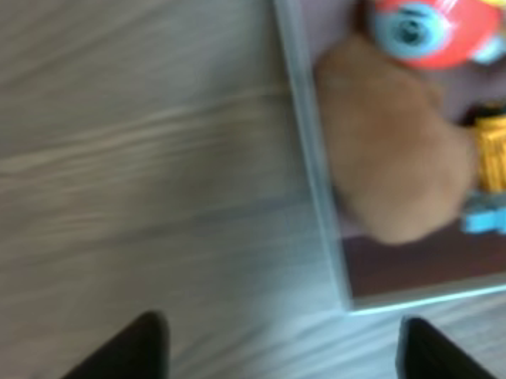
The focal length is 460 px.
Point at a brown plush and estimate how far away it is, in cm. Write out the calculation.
Pixel: (402, 155)
Edge pixels: (329, 52), (442, 226)
Apparent span = sqrt((442 - 329)**2 + (226 - 52)**2) = 207 px
Real span ~ 10.3 cm
Distance from the camera = focal length * real span / apparent span = 460 * 10.3 / 207 = 22.9 cm
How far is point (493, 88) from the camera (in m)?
0.283
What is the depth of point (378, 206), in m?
0.223
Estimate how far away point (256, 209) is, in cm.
31.0
